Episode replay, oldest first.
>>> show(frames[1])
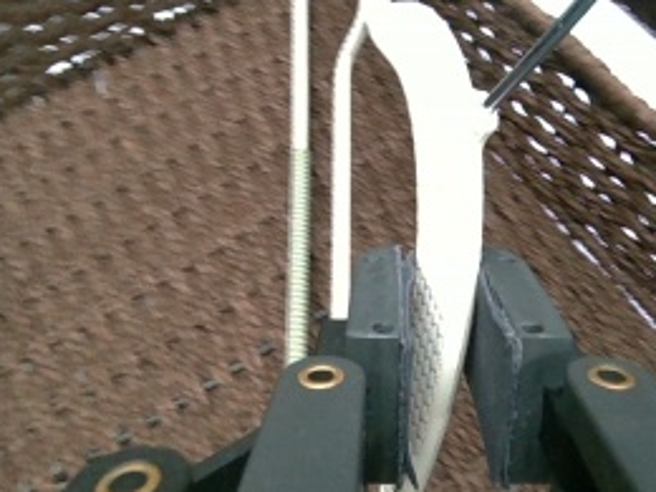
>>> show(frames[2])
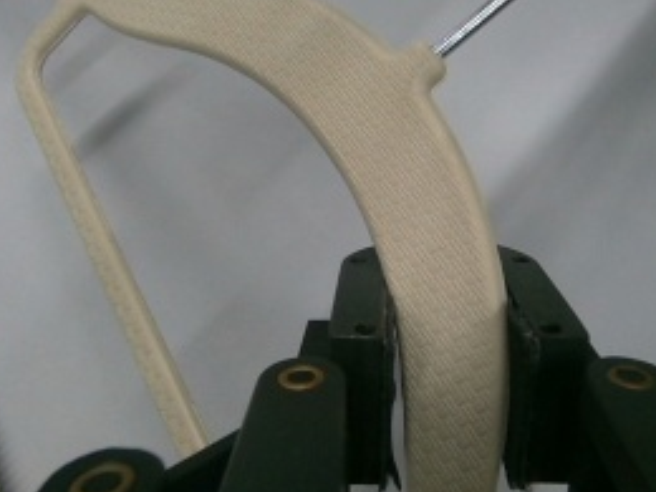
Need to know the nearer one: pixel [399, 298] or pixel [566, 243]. Of pixel [399, 298] and pixel [566, 243], the lower depth value goes to pixel [399, 298].
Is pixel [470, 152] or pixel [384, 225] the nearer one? Comparing pixel [470, 152] and pixel [384, 225], the smaller distance from the camera belongs to pixel [384, 225].
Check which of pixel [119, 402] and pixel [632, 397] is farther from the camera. Of pixel [119, 402] and pixel [632, 397], the one sitting further away is pixel [119, 402].
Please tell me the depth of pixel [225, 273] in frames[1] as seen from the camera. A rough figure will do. The estimated depth of pixel [225, 273] in frames[1] from the camera is 224 mm.
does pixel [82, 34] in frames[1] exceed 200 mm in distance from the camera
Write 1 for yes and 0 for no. 1
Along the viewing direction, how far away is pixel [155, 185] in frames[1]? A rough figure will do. Relative to the camera, pixel [155, 185] in frames[1] sits at a depth of 248 mm.
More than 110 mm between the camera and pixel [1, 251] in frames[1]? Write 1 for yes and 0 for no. 1
